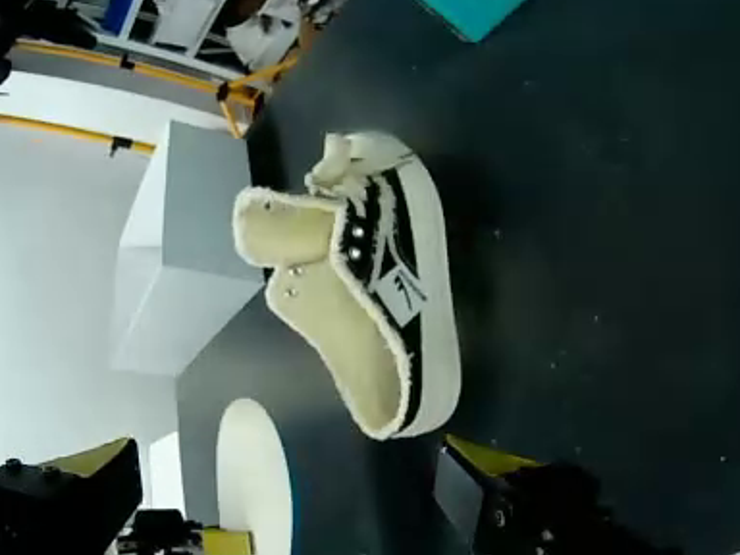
(1) What is the distance between pixel x=224, y=6 and the shoe at x=367, y=297, measured point to point in mm? Roughly is fine. Return JSON.
Solution: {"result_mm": 2815}
(2) Please compare the shoe at x=367, y=297 and pixel x=401, y=78 and say which is nearer to the camera. Return JSON.
Solution: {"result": "shoe at x=367, y=297"}
(3) State how much farther from the camera pixel x=56, y=336 is than pixel x=627, y=157. (in mm) Roughly is fine. Return JSON.
Solution: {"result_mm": 1047}
(4) Give me the direct distance from pixel x=56, y=336 to pixel x=108, y=424. (in mm) Roughly is fine. Return JSON.
Solution: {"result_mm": 424}
(5) What is the depth value of pixel x=224, y=6 in mm? Roughly is fine. Return JSON.
Solution: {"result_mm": 2172}
(6) Estimate the distance from the camera to pixel x=415, y=467. (in mm) Roughly is fine. Return JSON.
Solution: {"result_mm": 293}
(7) Work out how far pixel x=108, y=424 is from the camera's viewpoint. (in mm) Roughly is fine. Return JSON.
Solution: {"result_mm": 1269}
